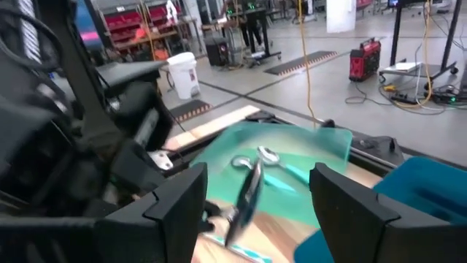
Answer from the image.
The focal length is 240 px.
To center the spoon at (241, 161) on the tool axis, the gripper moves 0.002 m to the left and 0.184 m down.
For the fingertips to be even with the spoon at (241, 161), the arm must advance 0.361 m.
